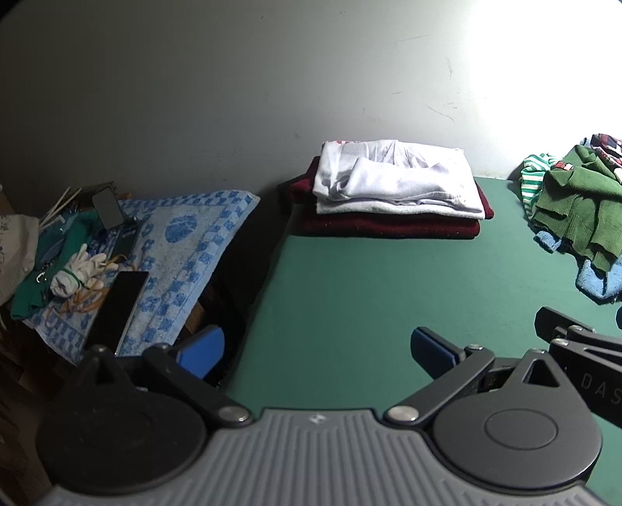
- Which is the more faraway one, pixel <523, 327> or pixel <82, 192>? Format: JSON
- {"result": "pixel <82, 192>"}
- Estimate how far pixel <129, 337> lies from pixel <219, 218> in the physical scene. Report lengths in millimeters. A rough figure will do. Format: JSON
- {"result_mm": 280}
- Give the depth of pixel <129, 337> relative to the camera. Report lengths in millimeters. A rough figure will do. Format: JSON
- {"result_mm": 347}
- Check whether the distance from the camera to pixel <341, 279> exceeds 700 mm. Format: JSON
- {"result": false}
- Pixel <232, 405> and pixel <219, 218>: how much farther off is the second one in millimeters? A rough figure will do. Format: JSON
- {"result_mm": 471}
